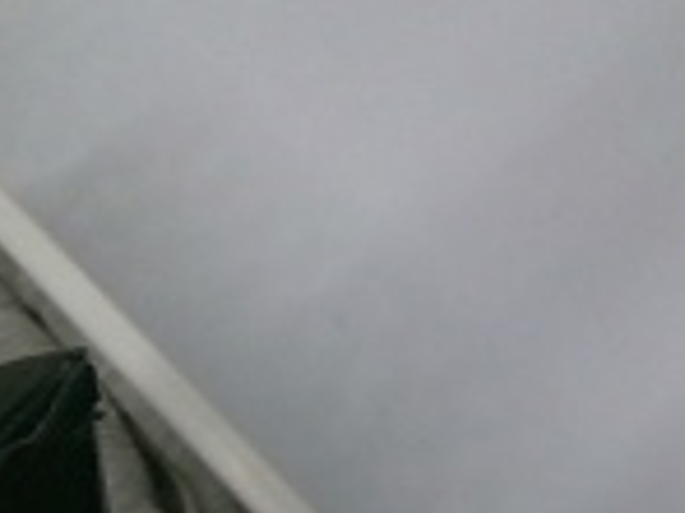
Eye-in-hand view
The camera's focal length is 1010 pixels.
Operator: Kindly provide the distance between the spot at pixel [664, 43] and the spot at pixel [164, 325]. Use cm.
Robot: I get 13.7 centimetres.
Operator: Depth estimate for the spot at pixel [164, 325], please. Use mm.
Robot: The spot at pixel [164, 325] sits about 243 millimetres away.
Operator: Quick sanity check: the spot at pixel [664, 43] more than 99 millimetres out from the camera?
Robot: Yes.
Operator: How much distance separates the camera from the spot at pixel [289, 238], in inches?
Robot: Roughly 9.6 inches from the viewpoint.
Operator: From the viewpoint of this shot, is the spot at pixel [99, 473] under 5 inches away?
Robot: Yes.
